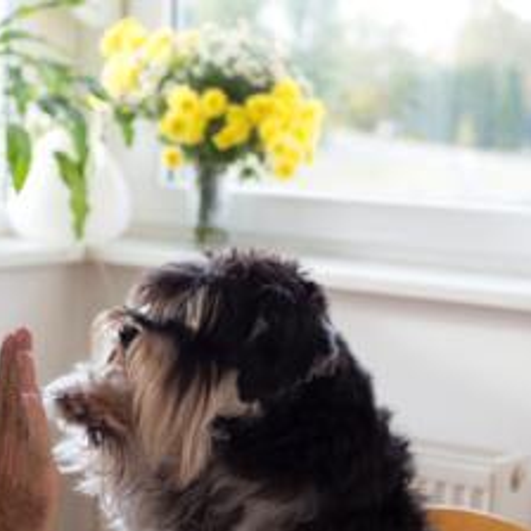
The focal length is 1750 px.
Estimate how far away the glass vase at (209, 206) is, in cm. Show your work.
Edge pixels: (208, 162), (208, 249)
True size ≈ 17.8 cm
Size in the image = 249 − 162 = 87 px
Distance = focal length × true size / size in the image = 1750 × 17.8 / 87 = 358.0 cm
